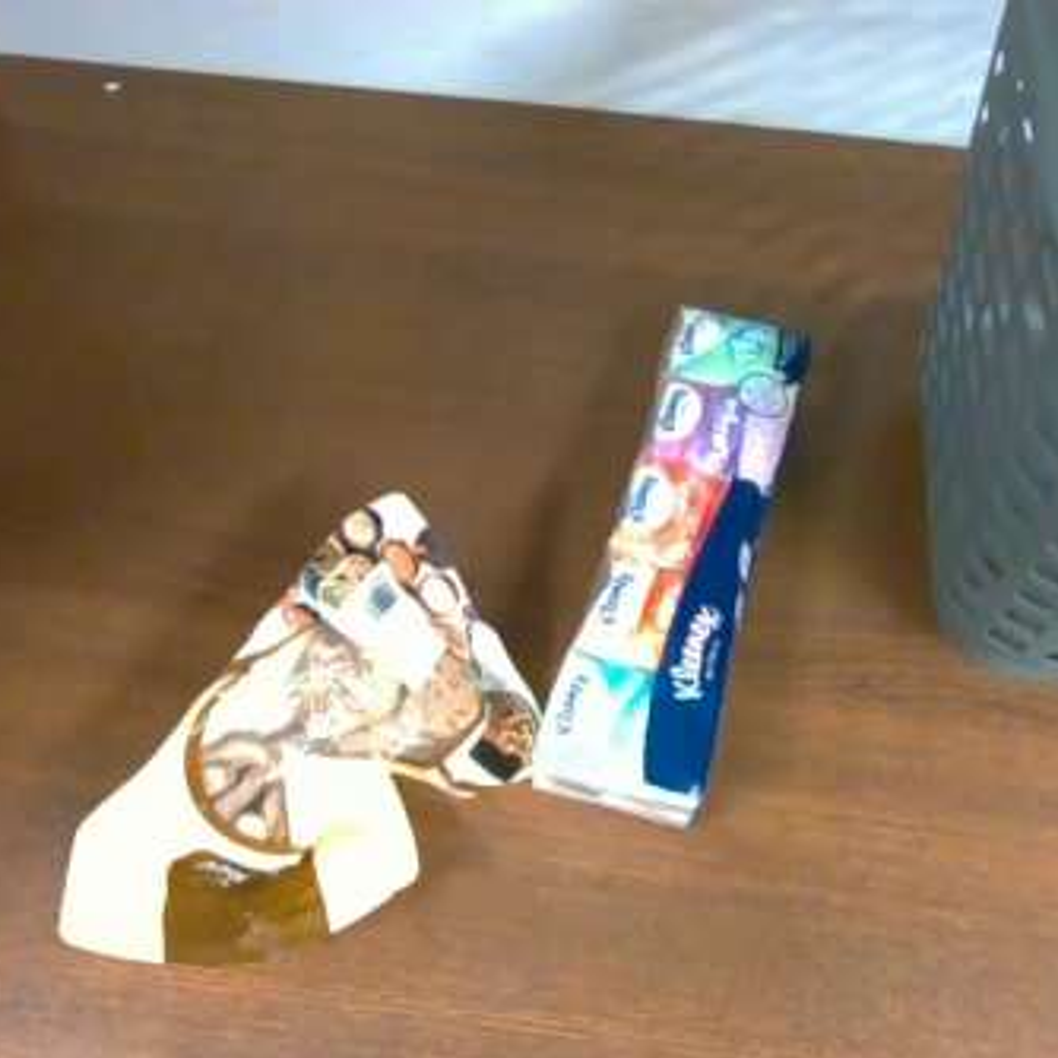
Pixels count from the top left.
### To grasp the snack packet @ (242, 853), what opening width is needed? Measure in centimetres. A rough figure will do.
12

